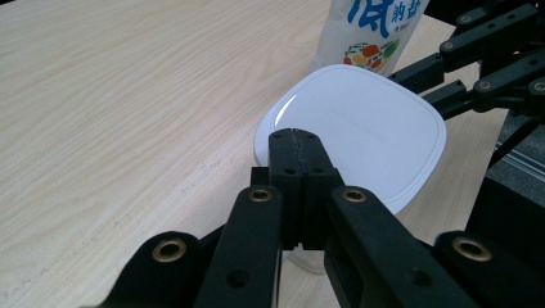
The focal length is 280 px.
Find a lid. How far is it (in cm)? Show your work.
Pixel: (377, 125)
Edge pixels: (276, 104), (436, 161)
Apparent size = √((436 − 276)² + (161 − 104)²) = 170 px
Physical size ≈ 7.3 cm
Distance = focal length × physical size / apparent size = 280 × 7.3 / 170 = 12.0 cm
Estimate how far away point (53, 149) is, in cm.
24.6
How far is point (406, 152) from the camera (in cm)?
11.5
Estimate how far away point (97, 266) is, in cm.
19.4
